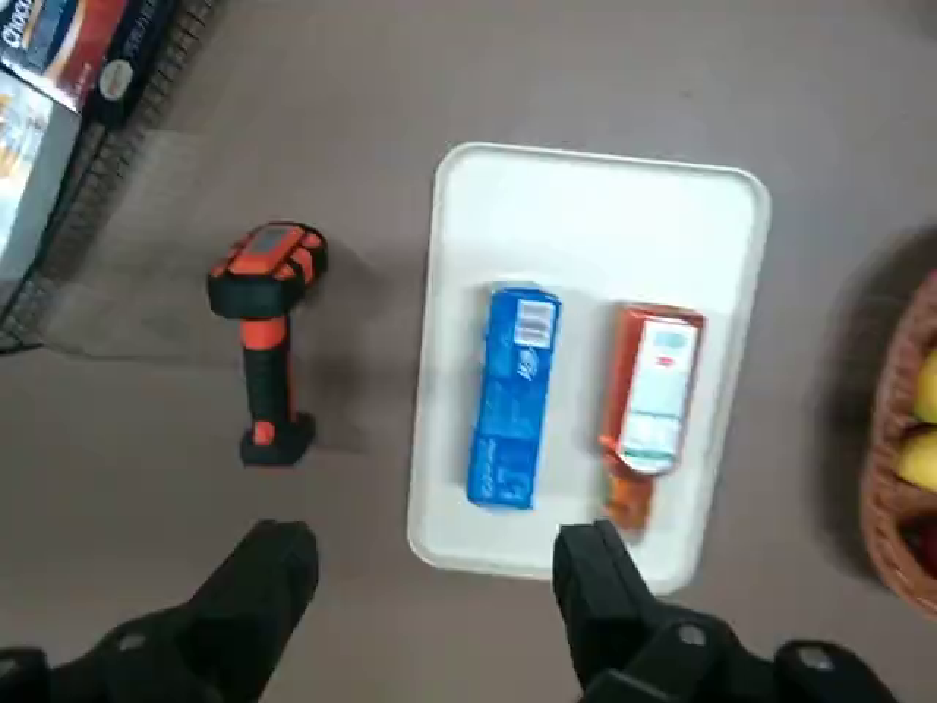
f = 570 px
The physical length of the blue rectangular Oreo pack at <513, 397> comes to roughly 178 mm.
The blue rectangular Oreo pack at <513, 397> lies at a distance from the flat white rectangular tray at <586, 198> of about 171 mm.
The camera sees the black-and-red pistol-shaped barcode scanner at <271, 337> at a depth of 422 mm.
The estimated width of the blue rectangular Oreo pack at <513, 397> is 51 mm.
